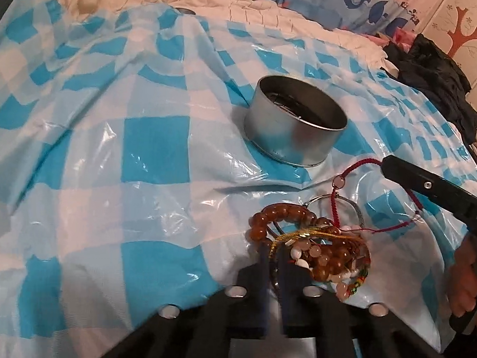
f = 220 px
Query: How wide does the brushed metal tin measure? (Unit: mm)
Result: 89 millimeters
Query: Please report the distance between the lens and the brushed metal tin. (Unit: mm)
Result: 168 millimeters
